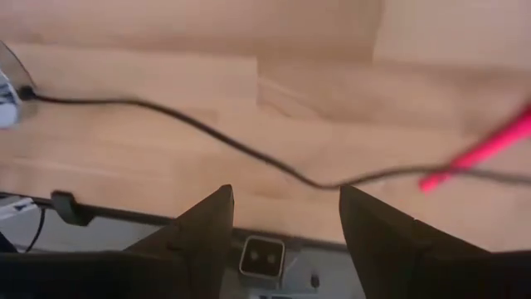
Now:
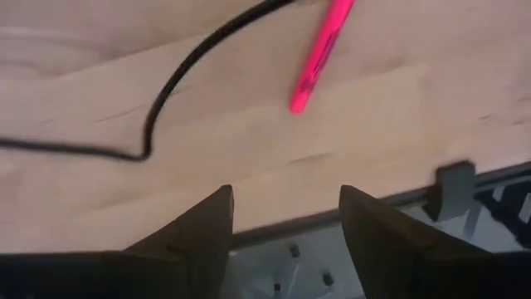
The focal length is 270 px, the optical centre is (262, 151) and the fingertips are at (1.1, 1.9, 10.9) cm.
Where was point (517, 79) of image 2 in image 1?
out of view
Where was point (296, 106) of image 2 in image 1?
[426, 189]
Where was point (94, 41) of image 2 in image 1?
[321, 108]
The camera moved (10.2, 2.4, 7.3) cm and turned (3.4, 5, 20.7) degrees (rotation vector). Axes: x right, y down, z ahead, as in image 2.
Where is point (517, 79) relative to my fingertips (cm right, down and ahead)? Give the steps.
Same point in image 1: out of view, so can't triangulate
Estimated depth ~ 16.9 cm
Right of the camera ~ 16.2 cm
Down from the camera ~ -4.6 cm
Offset = (right, down, depth) - fingertips = (16.2, -4.6, 16.9) - (1.1, 1.9, 10.9) = (15.1, -6.5, 6.0) cm
Would the fingertips close on that exact spot? no
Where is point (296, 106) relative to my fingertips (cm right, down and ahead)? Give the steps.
Same point in image 1: (426, 189)
Lens distortion: small
Corrected for the turn = (426, 189) rotated by (-3.4, -5, -20.7) degrees = (402, 149)
Disparity in x = 402 - 296 = 106 px
Pixels from centre = 402 - 262 = 140 px
Depth = (focal length * move right - pixels from centre * move ahead) / disparity = (270 * 10.2 - 140 * 7.3) / 106 = (2754 - 1022) / 106 = 1732 / 106 = 16.3 cm
Right of the camera = (x - centre x) * depth / focal length = (296 - 262) * 16.3 / 270 = 2.1 cm
Down from the camera = (y - centre y) * depth / focal length = (106 - 151) * 16.3 / 270 = -2.7 cm
Offset = (right, down, depth) - fingertips = (2.1, -2.7, 16.3) - (1.1, 1.9, 10.9) = (1.0, -4.6, 5.4) cm
Would the fingertips close on that exact spot? no
